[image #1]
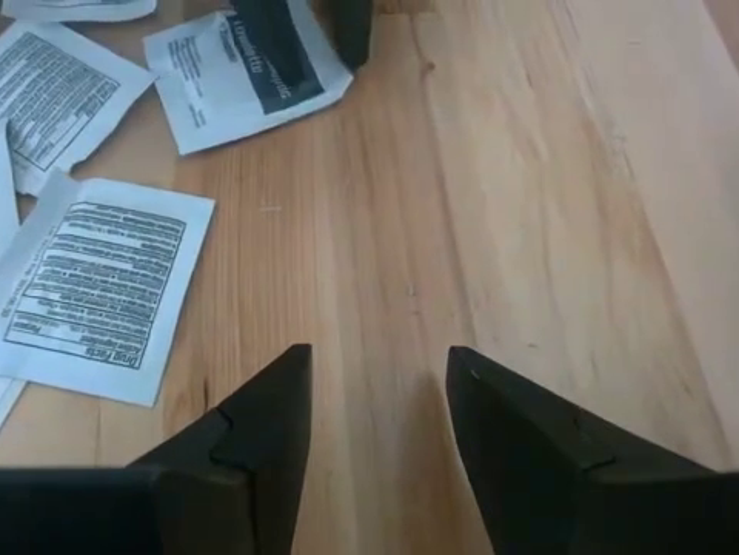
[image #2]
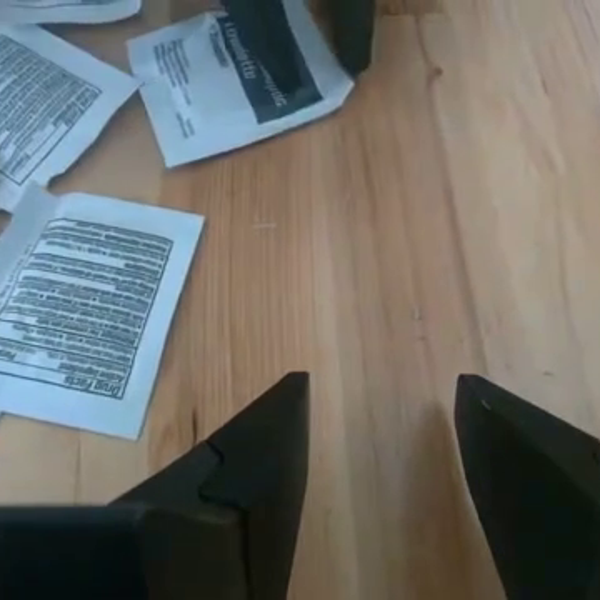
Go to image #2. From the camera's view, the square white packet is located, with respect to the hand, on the left.
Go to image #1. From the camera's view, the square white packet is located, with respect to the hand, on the left.
